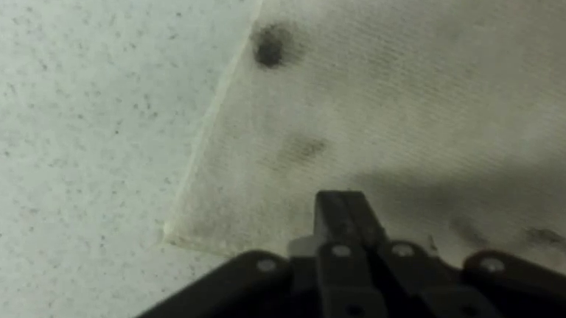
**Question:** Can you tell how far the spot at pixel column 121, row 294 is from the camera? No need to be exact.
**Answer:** 0.23 m

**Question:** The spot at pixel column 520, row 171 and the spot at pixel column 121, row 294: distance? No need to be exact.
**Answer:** 0.16 m

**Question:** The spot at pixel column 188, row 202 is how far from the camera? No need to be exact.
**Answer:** 0.21 m

